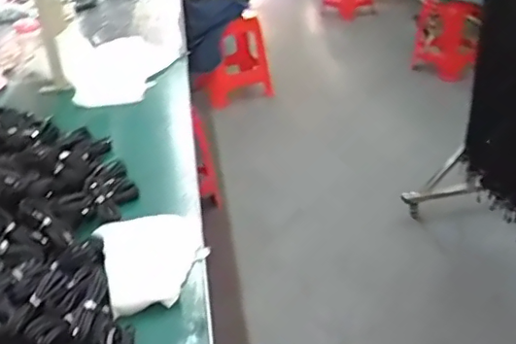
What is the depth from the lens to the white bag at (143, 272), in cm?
83.7
